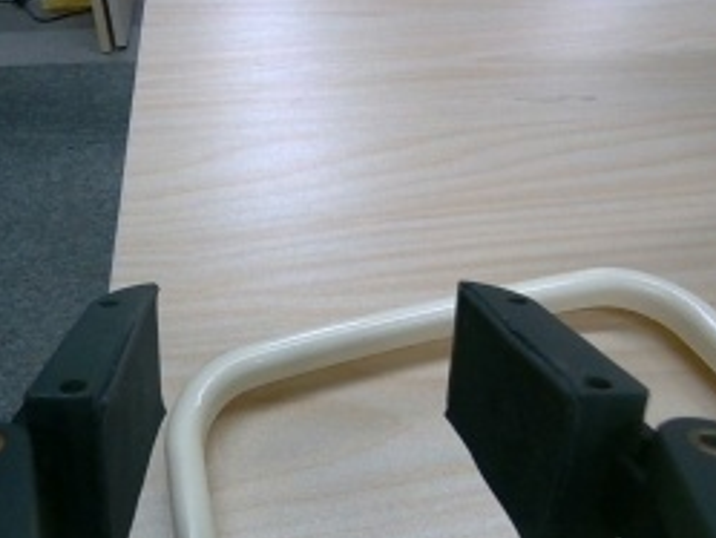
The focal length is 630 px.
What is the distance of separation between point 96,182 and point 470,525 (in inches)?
47.04

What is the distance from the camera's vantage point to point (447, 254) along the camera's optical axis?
22.1 centimetres

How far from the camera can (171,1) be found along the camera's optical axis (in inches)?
13.45

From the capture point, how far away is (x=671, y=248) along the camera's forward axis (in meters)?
0.23

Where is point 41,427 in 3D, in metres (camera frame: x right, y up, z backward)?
(-0.036, -0.018, -0.066)

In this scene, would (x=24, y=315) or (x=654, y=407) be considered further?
(x=24, y=315)

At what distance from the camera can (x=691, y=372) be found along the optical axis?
0.20m

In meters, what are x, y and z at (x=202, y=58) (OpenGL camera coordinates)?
(-0.077, 0.103, -0.301)

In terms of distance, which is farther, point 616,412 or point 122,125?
point 122,125

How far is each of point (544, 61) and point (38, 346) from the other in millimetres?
862

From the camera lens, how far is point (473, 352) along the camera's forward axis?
9.8 centimetres

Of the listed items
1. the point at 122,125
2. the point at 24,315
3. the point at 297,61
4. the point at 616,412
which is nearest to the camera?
the point at 616,412

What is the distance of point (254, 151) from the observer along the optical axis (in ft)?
0.82

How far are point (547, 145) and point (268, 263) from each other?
13.2 centimetres

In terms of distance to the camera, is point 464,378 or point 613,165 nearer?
point 464,378

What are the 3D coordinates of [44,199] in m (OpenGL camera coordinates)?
(-0.611, 0.136, -1.139)

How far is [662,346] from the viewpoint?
0.20 metres

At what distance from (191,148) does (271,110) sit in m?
0.04

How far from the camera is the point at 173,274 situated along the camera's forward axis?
20.2 centimetres

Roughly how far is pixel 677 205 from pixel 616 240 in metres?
0.03

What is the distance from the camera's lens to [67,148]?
49.58 inches

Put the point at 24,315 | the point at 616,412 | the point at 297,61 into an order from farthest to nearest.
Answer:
the point at 24,315
the point at 297,61
the point at 616,412

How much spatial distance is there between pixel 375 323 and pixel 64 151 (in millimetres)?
1271
